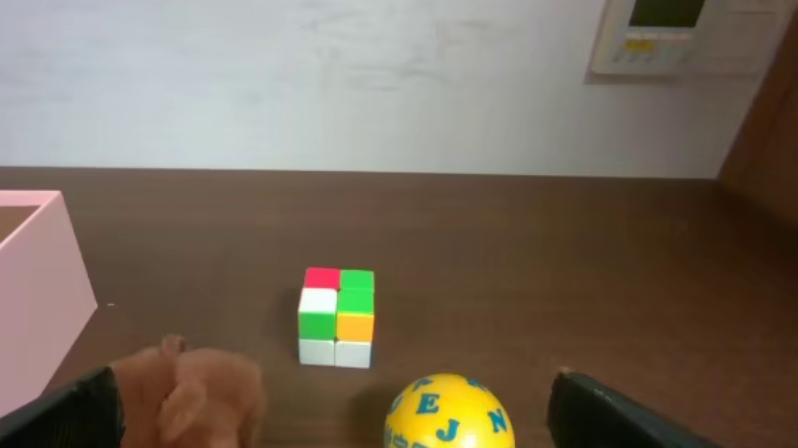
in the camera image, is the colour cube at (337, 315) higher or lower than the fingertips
In the camera image, the colour cube at (337, 315) appears higher than the fingertips.

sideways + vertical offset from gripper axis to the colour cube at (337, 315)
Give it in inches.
Go 0.1in left and 4.1in down.

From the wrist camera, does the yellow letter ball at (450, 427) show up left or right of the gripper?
Going by the photo, right.

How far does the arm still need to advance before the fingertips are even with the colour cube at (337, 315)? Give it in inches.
Close to 6.8in.

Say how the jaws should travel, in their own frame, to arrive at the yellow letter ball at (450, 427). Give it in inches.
You'd move 2.0in right, 4.0in down and 3.2in forward.

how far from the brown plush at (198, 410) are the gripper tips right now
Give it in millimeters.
Looks like 144mm.

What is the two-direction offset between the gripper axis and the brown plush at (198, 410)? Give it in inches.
The gripper should go 2.6in left and 3.8in down.

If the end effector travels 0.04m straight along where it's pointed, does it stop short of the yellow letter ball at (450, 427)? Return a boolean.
True

